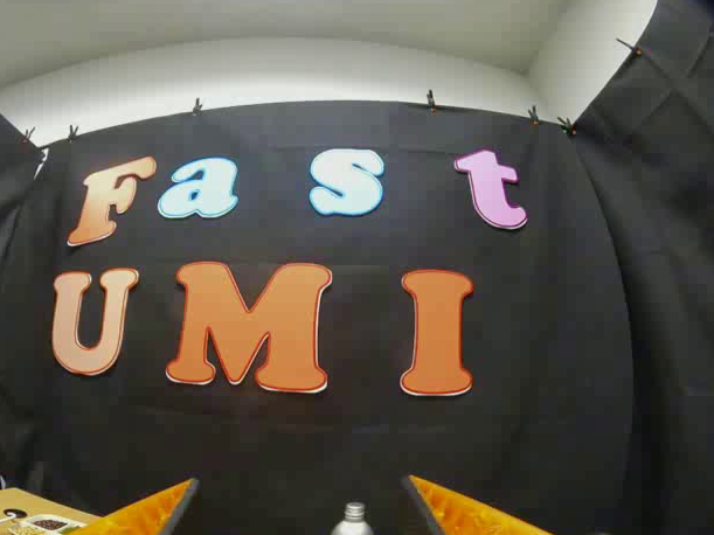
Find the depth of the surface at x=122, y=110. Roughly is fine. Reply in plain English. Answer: In this image, the depth of the surface at x=122, y=110 is roughly 53in.
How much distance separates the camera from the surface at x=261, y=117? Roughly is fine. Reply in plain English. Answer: Looking through the camera, the surface at x=261, y=117 is about 43in away.
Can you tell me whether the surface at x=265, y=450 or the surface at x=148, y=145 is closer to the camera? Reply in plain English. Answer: Comparing how far the surface at x=265, y=450 and the surface at x=148, y=145 are from the camera, the nearer is the surface at x=265, y=450.
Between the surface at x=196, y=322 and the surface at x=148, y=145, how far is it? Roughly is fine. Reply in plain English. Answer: A straight line from the surface at x=148, y=145 to the surface at x=196, y=322 would be 29in long.
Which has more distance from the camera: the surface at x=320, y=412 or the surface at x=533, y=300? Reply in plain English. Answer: Between the surface at x=533, y=300 and the surface at x=320, y=412, the object deeper in the scene is the surface at x=533, y=300.
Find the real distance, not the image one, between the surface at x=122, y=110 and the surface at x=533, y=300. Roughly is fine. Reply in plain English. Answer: The surface at x=122, y=110 and the surface at x=533, y=300 sit about 70in from each other.
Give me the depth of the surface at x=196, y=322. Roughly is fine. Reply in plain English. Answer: Looking through the camera, the surface at x=196, y=322 is about 32in away.
